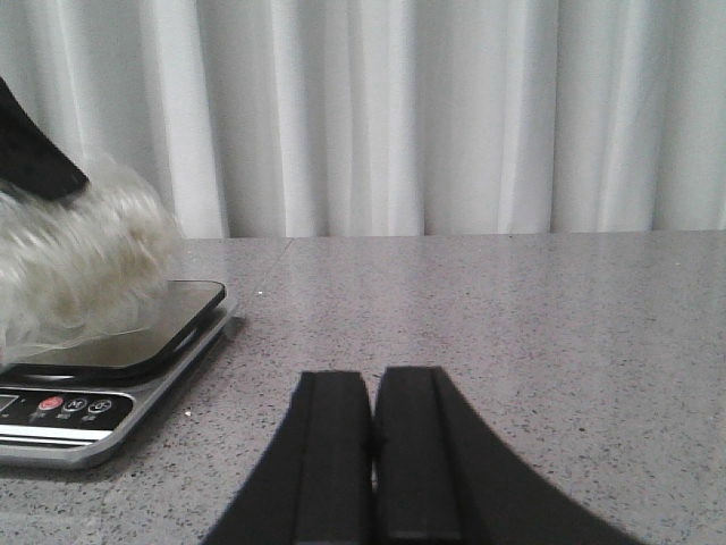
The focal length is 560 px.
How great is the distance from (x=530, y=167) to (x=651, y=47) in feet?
0.592

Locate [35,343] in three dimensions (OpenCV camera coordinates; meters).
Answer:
(-0.186, 0.048, 0.324)

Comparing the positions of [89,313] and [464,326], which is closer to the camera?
[89,313]

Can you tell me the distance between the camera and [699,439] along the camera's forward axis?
0.314 m

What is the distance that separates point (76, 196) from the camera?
0.342 meters

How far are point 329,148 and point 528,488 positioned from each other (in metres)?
0.680

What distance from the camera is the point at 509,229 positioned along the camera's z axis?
723 mm

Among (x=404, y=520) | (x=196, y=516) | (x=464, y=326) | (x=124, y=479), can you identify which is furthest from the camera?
(x=464, y=326)

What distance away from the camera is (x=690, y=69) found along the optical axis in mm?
651

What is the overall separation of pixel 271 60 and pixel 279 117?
68 mm

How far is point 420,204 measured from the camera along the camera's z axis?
72.6 cm

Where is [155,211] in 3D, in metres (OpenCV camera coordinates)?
(-0.136, -0.032, 0.374)

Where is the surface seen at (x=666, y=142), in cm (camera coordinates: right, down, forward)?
(37.2, -14.1, 68.2)

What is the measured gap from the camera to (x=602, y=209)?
70.5cm

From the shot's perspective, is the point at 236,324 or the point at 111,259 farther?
the point at 236,324

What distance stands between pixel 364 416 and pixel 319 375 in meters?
0.015

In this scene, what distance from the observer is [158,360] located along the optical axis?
354 millimetres

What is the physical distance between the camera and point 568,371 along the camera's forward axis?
388mm

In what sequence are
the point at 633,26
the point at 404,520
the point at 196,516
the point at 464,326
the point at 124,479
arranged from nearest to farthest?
1. the point at 404,520
2. the point at 196,516
3. the point at 124,479
4. the point at 464,326
5. the point at 633,26

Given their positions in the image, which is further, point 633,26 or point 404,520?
point 633,26

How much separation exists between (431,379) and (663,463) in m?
0.257

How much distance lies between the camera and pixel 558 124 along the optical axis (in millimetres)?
687

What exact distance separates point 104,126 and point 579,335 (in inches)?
24.06
